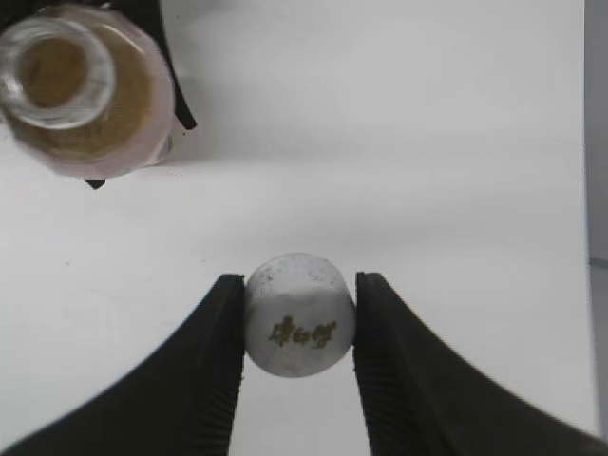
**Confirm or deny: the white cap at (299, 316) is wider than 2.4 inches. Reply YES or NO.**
NO.

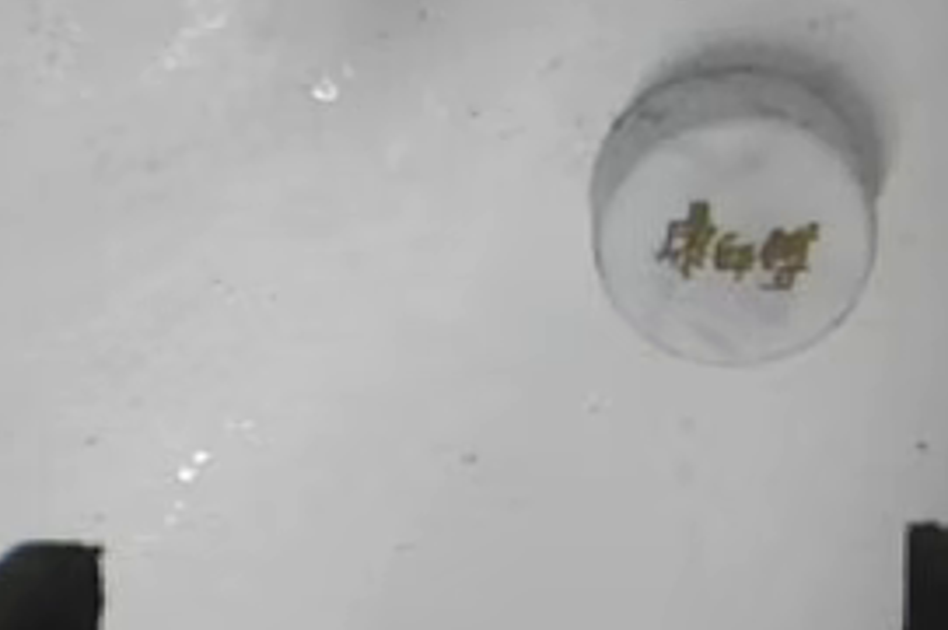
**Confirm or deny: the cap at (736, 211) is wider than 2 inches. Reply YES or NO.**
NO.

